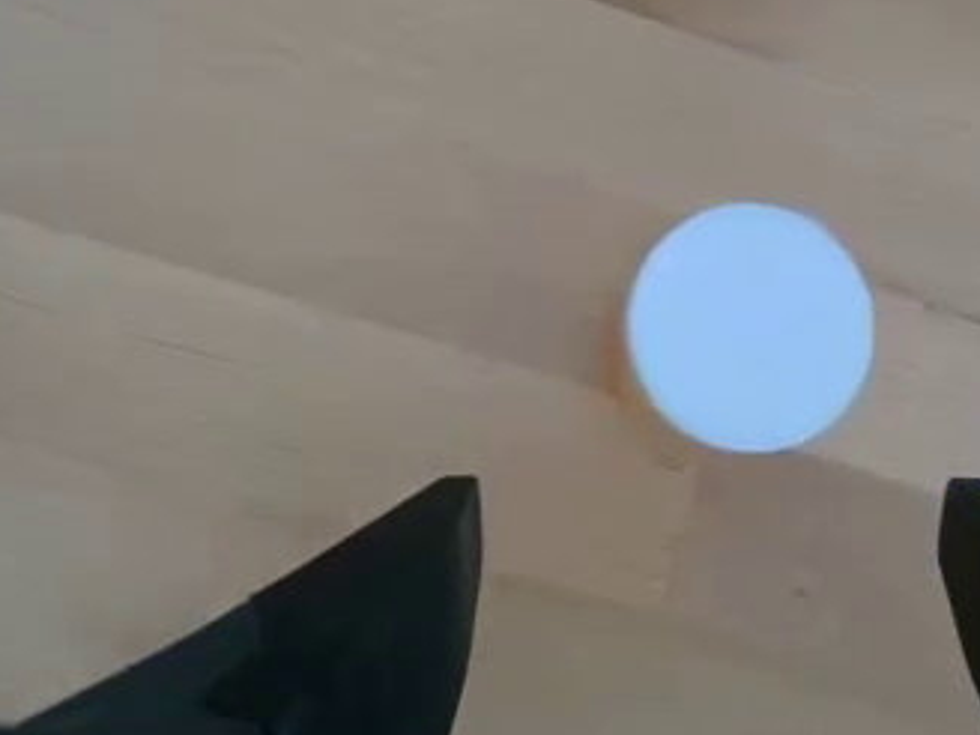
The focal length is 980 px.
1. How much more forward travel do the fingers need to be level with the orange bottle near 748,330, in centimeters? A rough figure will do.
The orange bottle near 748,330 is 7 cm ahead.
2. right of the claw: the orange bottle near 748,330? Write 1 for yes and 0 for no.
1
